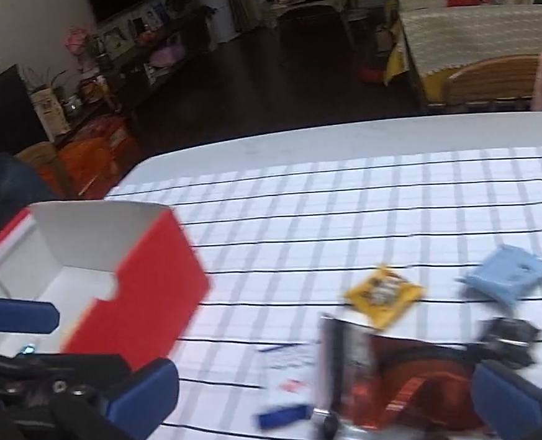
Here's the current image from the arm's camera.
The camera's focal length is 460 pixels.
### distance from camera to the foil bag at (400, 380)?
27.7 cm

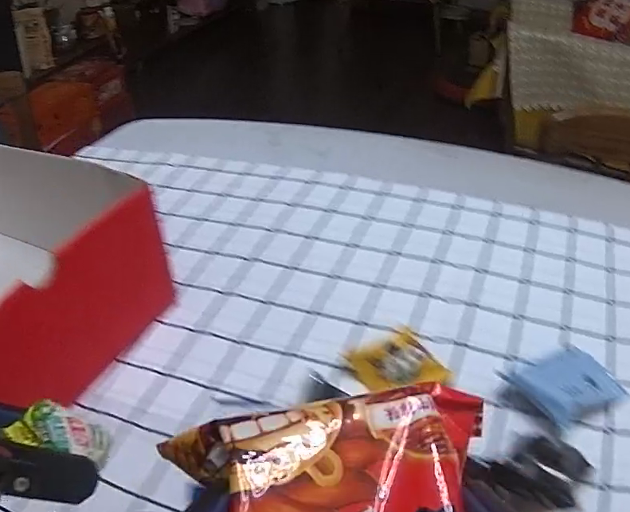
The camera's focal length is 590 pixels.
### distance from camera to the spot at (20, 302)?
32.5 cm

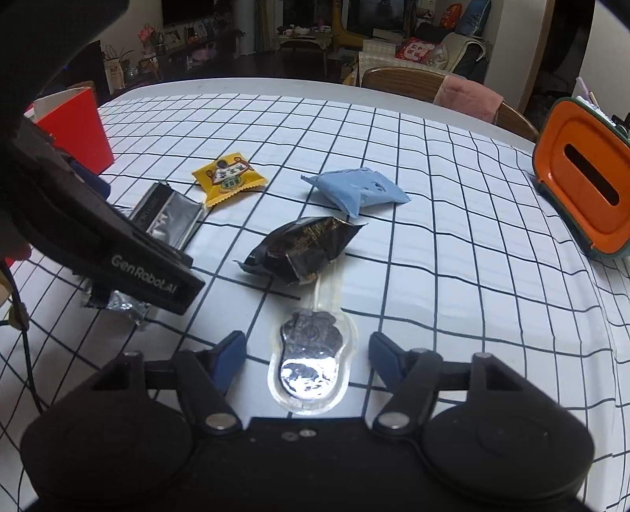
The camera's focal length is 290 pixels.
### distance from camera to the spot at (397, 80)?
56.0 cm

